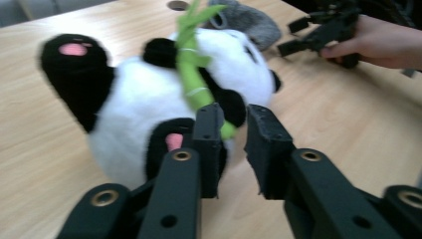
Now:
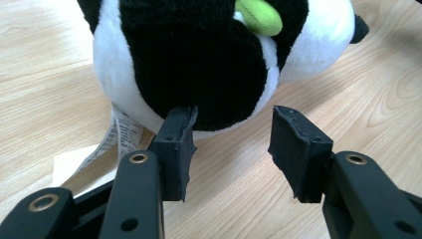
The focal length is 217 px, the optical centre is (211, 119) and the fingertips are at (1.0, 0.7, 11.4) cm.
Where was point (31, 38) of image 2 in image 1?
[25, 110]
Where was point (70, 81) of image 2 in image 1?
[57, 142]
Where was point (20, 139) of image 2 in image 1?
[19, 195]
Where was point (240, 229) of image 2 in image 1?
out of view
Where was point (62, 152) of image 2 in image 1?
[53, 201]
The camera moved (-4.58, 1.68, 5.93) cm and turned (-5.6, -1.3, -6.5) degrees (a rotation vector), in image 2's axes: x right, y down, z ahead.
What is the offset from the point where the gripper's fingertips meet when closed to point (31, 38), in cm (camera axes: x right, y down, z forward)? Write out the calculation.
Match in image 1: (25, 110)
Lens distortion: small
With the camera's turn undone = (25, 110) rotated by (5.6, 1.3, 6.5) degrees = (34, 68)
Parallax in y = 68 - 38 = 30 px
Pixels from centre = 68 - 119 = -51 px
Depth = (focal length · move down - pixels from centre · move ahead) / parallax = (217 · 1.68 - (-51) · 5.93) / 30 = (364.56 - (-302.43)) / 30 = 666.99 / 30 = 22.2 cm
Right of the camera ≈ -18.6 cm
Down from the camera ≈ -8.4 cm
From the fingertips = (right, down, depth) - fingertips = (-18.6, -8.4, 22.2) - (1.0, 0.7, 11.4) = (-19.6, -9.1, 10.8) cm
Would the fingertips close on that exact spot? no
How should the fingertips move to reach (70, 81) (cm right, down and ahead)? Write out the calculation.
Match in image 1: (57, 142)
Lens distortion: small
With the camera's turn undone = (57, 142) rotated by (5.6, 1.3, 6.5) degrees = (64, 104)
Parallax in y = 104 - 81 = 23 px
Pixels from centre = 104 - 119 = -15 px
Depth = (focal length · move down - pixels from centre · move ahead) / parallax = (217 · 1.68 - (-15) · 5.93) / 23 = (364.56 - (-88.95)) / 23 = 453.51 / 23 = 19.7 cm
Right of the camera = (x - centre x) · depth / focal length = (70 - 211) · 19.7 / 217 = -12.8 cm
Down from the camera = (y - centre y) · depth / focal length = (81 - 119) · 19.7 / 217 = -3.4 cm
From the fingertips = (right, down, depth) - fingertips = (-12.8, -3.4, 19.7) - (1.0, 0.7, 11.4) = (-13.8, -4.1, 8.3) cm
Would the fingertips close on that exact spot? no
